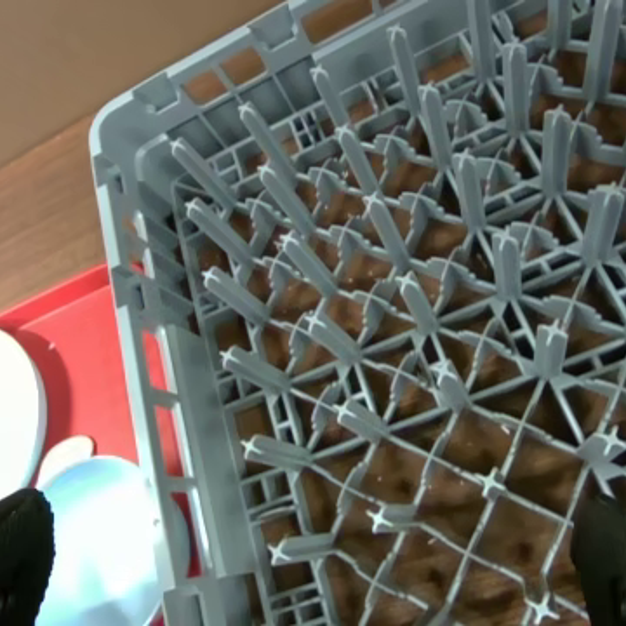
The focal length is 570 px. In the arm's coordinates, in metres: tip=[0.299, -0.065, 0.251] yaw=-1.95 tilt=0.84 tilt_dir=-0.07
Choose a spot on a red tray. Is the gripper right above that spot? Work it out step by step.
Red tray: pixel (63, 322)
Spot straight below the gripper: (453, 522)
Offset right in the picture ≈ -0.313 m
Offset up in the picture ≈ 0.158 m
Picture right, in the arm's axes = (cos(yaw), sin(yaw)) = (cos(-1.95), sin(-1.95)) = (-0.370, -0.929)
Picture up, in the arm's axes = (-sin(yaw), cos(yaw)) = (0.929, -0.370)
Move = offset right · picture right + offset up · picture up = -0.313 · (-0.370, -0.929) + 0.158 · (0.929, -0.370) = (0.263, 0.232) m
New position = tip + move = (0.299, -0.065) + (0.263, 0.232) = (0.562, 0.167) m
Length of the move = √(0.263² + 0.232²) = 0.351 m
Lined up (within 0.02 m)? 0.351 ≥ 0.02, so no
